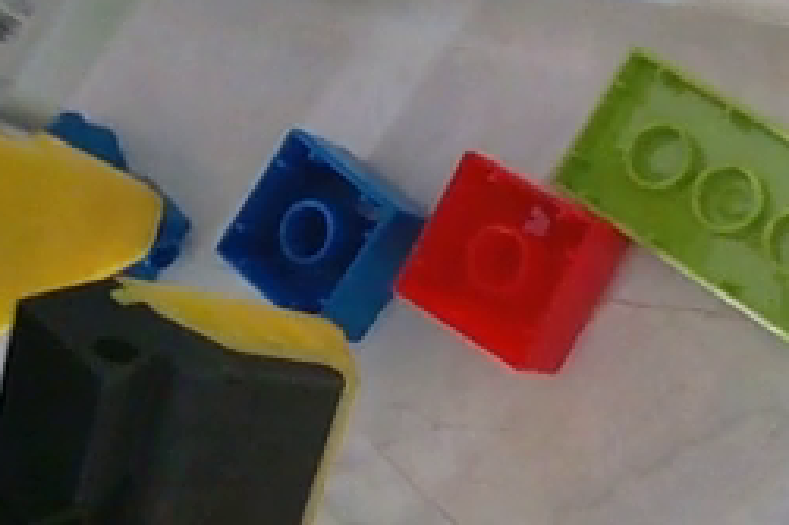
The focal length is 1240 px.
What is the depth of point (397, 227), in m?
0.25
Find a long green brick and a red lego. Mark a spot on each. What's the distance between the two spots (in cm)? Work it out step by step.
Long green brick: pixel (708, 183), depth ~ 23.1 cm
Red lego: pixel (513, 262), depth ~ 23.3 cm
Difference in the image plane ~ 3.9 cm
Depth difference = 23.3 - 23.1 = 0.2 cm
Distance = sqrt(difference in the image plane**2 + depth difference**2) = sqrt(3.9**2 + 0.2**2) = 3.9 cm
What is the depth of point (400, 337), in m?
0.26
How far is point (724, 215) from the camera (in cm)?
23.0
